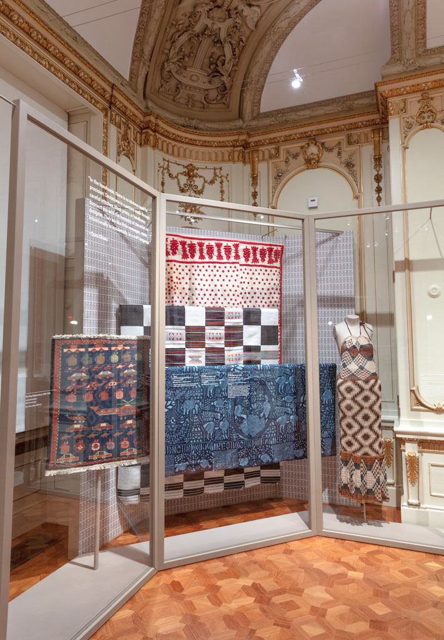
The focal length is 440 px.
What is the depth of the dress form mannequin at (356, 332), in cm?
300.8
